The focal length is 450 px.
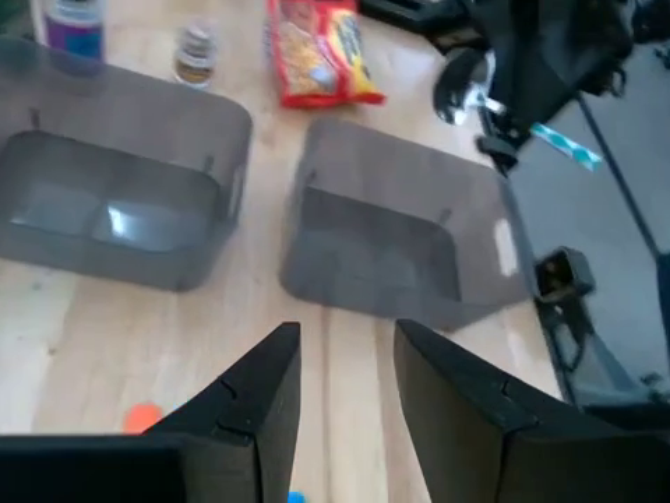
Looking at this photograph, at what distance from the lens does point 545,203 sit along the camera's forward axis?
204.1 centimetres

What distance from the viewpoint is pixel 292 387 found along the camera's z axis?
0.084 metres

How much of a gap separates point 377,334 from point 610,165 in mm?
2553

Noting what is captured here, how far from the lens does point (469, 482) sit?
7.1 centimetres

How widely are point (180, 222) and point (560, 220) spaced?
1993mm

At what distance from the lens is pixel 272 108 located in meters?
0.478

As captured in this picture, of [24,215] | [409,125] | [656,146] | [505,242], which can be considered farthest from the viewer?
[656,146]

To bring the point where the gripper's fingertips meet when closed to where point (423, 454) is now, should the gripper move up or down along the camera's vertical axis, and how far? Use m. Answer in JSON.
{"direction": "down", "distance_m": 0.019}

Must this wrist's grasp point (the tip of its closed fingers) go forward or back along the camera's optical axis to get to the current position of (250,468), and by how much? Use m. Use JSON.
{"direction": "back", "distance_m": 0.057}

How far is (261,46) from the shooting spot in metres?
0.527

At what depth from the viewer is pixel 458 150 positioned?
22.20 inches

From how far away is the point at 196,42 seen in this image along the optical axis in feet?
1.352

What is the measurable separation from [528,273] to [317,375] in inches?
7.22

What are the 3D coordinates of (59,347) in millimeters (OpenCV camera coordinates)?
(-178, 62, 277)

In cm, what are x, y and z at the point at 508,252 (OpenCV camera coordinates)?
(14.8, 0.1, 39.8)

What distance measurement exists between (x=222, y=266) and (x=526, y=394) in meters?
0.309

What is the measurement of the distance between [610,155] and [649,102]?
94.1 cm

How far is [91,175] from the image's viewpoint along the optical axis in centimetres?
34.8

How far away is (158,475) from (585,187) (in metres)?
2.535

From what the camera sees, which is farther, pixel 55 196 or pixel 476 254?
pixel 476 254

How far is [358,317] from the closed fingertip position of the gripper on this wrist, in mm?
271

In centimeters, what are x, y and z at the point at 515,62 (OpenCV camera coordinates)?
(10.7, -11.2, 27.7)

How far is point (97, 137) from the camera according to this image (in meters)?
0.357

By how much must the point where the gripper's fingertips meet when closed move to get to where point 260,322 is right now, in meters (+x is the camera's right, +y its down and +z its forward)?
(-0.060, 0.034, 0.232)

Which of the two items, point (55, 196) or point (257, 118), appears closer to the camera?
point (55, 196)

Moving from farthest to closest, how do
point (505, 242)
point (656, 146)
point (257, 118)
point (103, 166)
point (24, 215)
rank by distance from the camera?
point (656, 146), point (257, 118), point (505, 242), point (103, 166), point (24, 215)
